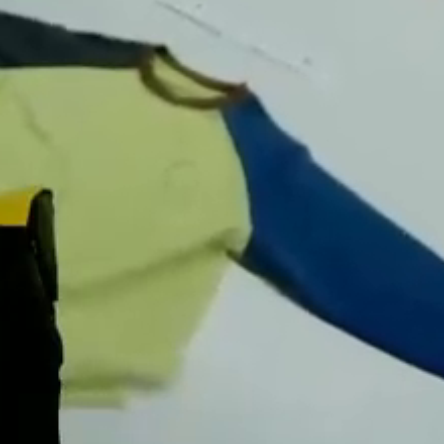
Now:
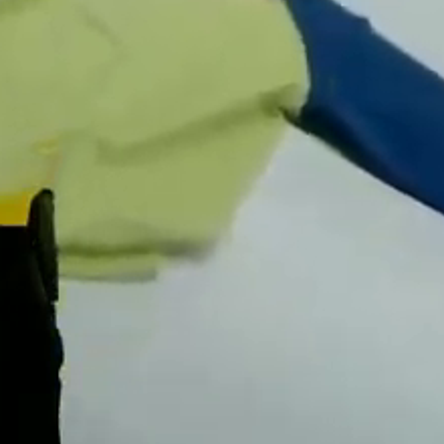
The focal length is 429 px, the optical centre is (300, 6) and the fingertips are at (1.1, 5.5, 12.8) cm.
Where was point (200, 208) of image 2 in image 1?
[152, 344]
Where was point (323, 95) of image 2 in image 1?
[264, 234]
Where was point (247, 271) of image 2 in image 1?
[202, 407]
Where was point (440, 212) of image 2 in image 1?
[382, 351]
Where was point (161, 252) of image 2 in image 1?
[124, 384]
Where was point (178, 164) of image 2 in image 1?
[129, 302]
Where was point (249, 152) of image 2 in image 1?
[193, 289]
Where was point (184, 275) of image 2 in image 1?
[147, 406]
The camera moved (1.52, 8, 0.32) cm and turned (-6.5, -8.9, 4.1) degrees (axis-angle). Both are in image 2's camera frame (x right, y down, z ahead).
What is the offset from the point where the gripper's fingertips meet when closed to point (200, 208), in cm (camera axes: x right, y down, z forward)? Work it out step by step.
Match in image 1: (152, 344)
Lens distortion: too large to triangulate
Depth by eye ≈ 23.4 cm
Right of the camera ≈ -6.0 cm
Down from the camera ≈ 12.3 cm
Offset = (right, down, depth) - fingertips = (-6.0, 12.3, 23.4) - (1.1, 5.5, 12.8) = (-7.1, 6.8, 10.6) cm
Would the fingertips close on that exact spot? no
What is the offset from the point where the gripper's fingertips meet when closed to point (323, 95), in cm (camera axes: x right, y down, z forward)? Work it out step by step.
Match in image 1: (264, 234)
Lens distortion: too large to triangulate
Depth by eye ≈ 32.2 cm
Right of the camera ≈ 1.8 cm
Down from the camera ≈ 6.9 cm
Offset = (right, down, depth) - fingertips = (1.8, 6.9, 32.2) - (1.1, 5.5, 12.8) = (0.7, 1.4, 19.4) cm
Would the fingertips close on that exact spot? no
